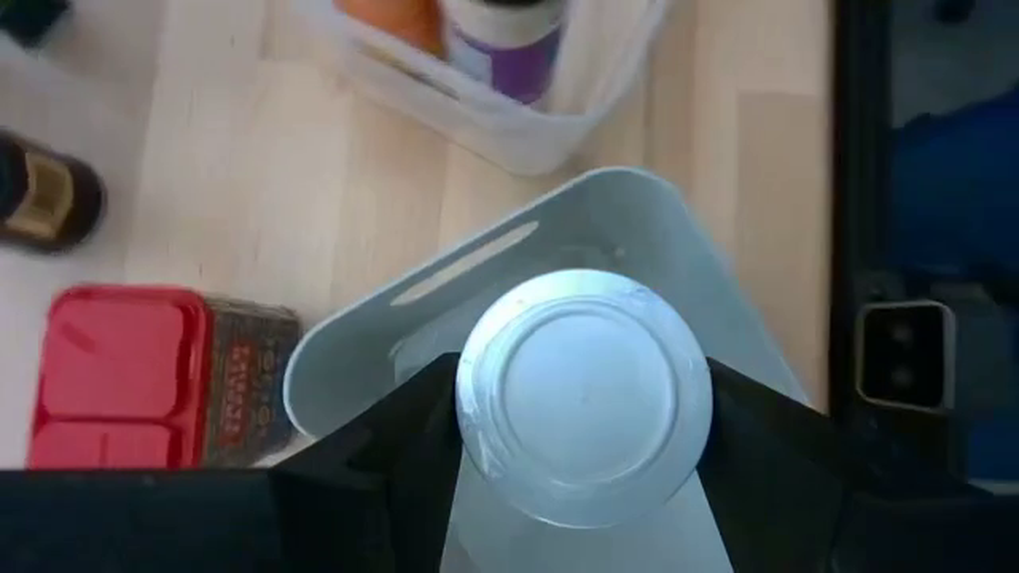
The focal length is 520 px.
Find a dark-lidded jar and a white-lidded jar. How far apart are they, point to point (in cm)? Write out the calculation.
Dark-lidded jar: at (51, 185), depth ~ 20.9 cm
White-lidded jar: at (503, 32), depth ~ 16.0 cm
Offset in the image plane ~ 19.0 cm
Depth offset = 20.9 - 16.0 = 4.9 cm
Straight-line distance = sqrt(offset in the image plane**2 + depth offset**2) = sqrt(19.0**2 + 4.9**2) = 19.6 cm
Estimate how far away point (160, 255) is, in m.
0.234
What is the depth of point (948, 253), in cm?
24.5
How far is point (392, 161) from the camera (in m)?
0.245
